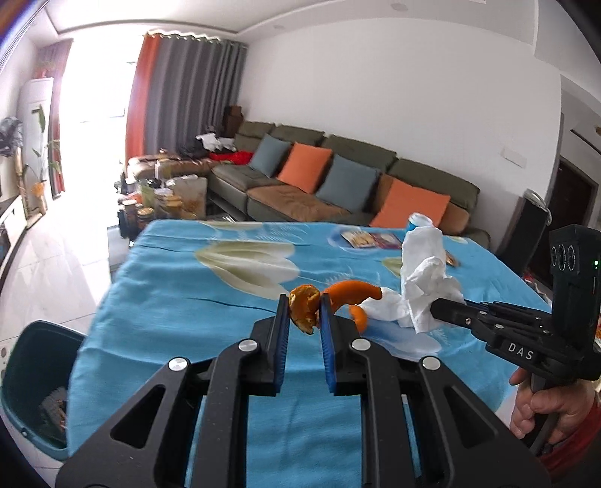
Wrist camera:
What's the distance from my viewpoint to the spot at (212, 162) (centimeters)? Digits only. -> 230.0
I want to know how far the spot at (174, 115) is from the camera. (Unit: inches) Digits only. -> 110.3
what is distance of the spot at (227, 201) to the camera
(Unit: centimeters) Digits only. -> 209.8
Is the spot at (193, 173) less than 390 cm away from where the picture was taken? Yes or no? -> yes
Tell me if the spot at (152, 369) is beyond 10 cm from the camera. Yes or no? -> yes
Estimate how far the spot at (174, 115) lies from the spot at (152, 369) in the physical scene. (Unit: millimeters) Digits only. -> 3875
